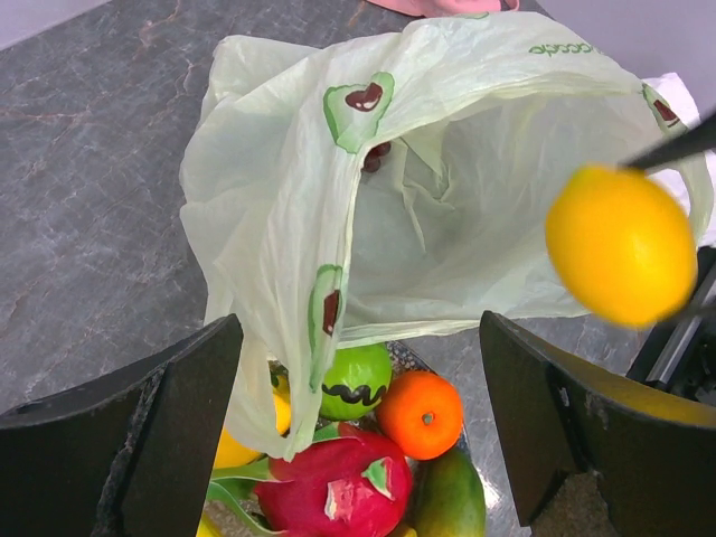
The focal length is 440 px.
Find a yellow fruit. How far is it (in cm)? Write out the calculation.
Position in the image: (620, 239)
Edge pixels: (558, 197), (688, 297)
Size in the image = √((688 − 558)² + (297 − 197)²) = 164 px
Actual size ≈ 7.9 cm
Depth = focal length × actual size ÷ size in the image = 440 × 7.9 ÷ 164 = 21.2 cm
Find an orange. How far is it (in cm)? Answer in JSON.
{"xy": [418, 414], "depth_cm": 36.4}
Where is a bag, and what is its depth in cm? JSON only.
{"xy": [376, 234], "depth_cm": 47.2}
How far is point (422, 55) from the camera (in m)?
0.256
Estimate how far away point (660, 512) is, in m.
0.063
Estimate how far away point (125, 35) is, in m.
0.461
